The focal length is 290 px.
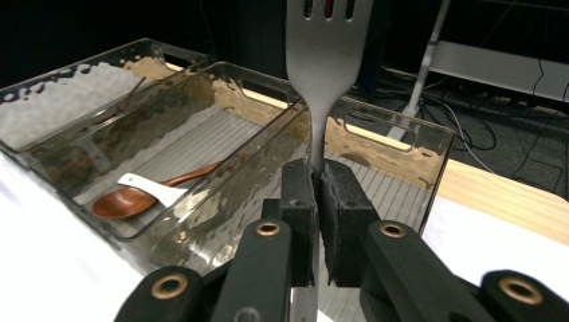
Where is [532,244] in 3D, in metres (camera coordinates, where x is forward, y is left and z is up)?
(0.278, -0.238, -0.081)

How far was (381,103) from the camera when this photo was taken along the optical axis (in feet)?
5.304

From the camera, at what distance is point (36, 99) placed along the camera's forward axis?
15.64 inches

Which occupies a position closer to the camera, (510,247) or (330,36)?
(330,36)

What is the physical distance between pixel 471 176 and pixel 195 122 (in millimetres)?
375

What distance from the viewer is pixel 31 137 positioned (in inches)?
16.00

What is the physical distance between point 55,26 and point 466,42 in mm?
1700

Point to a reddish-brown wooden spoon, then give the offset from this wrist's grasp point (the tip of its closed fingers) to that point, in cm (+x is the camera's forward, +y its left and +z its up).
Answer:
(144, 195), offset (20.2, 16.0, -3.1)

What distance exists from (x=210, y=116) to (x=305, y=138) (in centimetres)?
16.0

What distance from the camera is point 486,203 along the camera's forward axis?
1.087ft

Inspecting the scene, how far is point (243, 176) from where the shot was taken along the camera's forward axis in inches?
11.36

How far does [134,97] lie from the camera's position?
353 mm

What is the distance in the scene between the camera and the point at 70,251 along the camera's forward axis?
284 mm

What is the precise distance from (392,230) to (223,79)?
402 mm

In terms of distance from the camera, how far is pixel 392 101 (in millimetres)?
1644

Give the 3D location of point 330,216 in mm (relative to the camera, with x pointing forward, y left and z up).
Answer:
(81, -13, -15)

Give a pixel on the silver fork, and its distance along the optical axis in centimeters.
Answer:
(328, 46), 9.2 centimeters

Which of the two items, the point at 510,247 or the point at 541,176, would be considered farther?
the point at 541,176

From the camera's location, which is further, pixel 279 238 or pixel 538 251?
pixel 538 251
